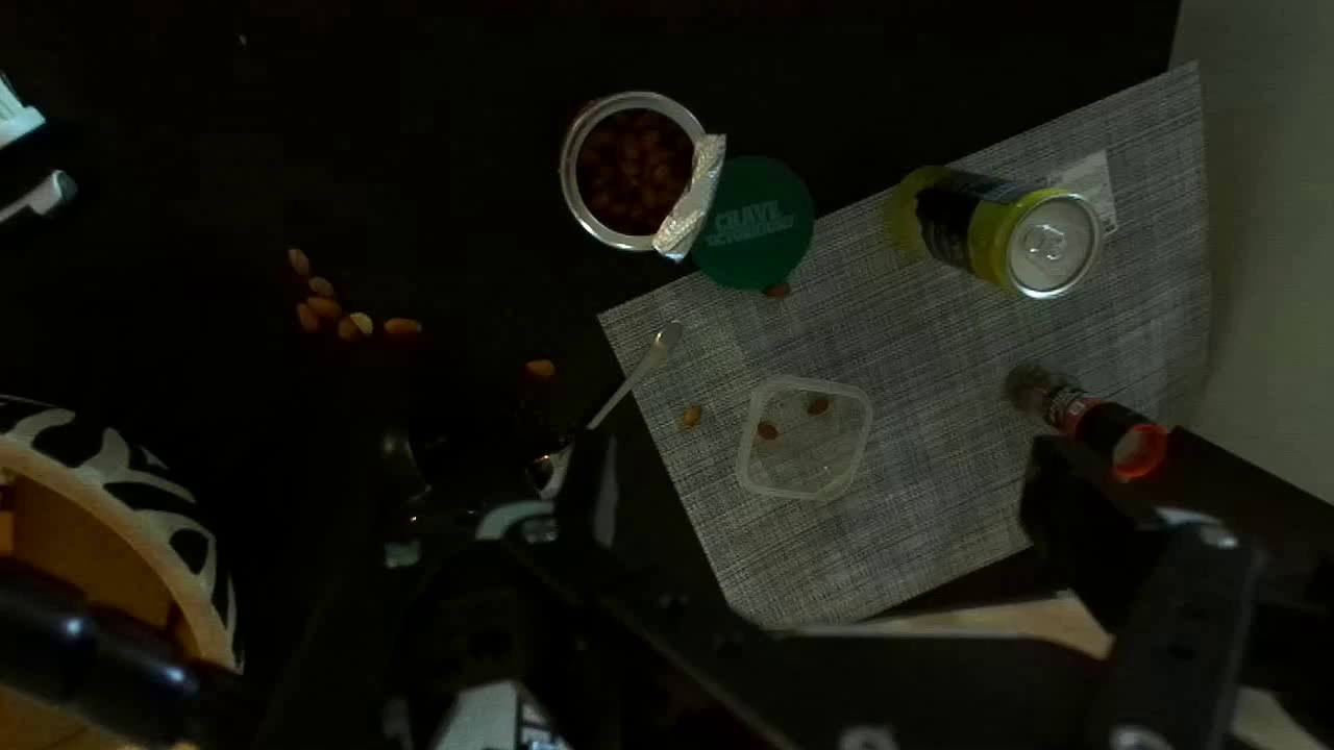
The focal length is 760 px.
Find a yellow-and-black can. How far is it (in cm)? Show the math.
Pixel: (985, 231)
Edge pixels: (984, 281), (1003, 178)
Apparent span = sqrt((1003 - 984)^2 + (281 - 178)^2) = 105 px
Actual span: about 5.7 cm
Depth = focal length * actual span / apparent span = 760 * 5.7 / 105 = 41.3 cm
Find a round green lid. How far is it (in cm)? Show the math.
Pixel: (756, 220)
Edge pixels: (733, 287), (783, 164)
Apparent span = sqrt((783 - 733)^2 + (287 - 164)^2) = 133 px
Actual span: about 8.4 cm
Depth = focal length * actual span / apparent span = 760 * 8.4 / 133 = 48.0 cm
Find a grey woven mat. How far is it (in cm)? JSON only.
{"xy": [938, 427], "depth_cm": 58.1}
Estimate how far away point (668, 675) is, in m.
0.08
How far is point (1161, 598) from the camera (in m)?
0.09
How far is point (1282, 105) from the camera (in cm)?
49.2
